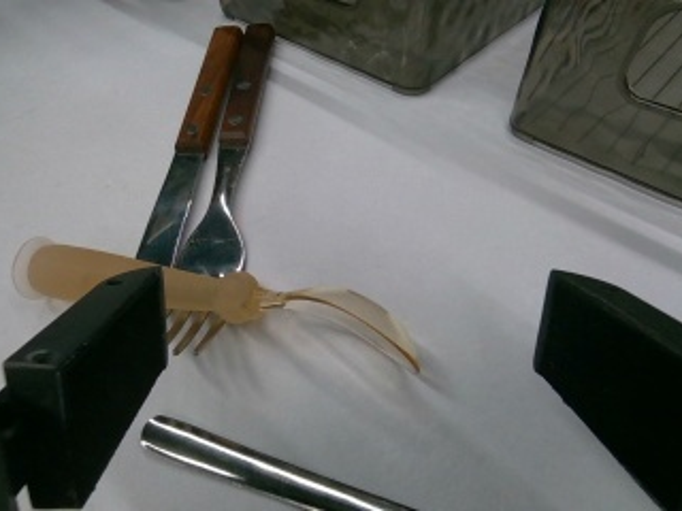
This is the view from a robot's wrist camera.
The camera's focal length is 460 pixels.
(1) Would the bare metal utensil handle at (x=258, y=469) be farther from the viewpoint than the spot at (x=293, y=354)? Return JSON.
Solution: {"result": false}
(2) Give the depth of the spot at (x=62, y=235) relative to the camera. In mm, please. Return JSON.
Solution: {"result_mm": 168}
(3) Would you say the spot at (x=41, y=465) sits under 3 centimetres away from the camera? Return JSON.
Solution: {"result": false}
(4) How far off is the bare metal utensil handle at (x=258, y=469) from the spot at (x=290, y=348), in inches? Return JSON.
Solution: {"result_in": 1.4}
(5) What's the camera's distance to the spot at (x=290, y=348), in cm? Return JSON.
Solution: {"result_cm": 13.9}
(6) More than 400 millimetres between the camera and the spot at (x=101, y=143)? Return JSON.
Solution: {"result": false}
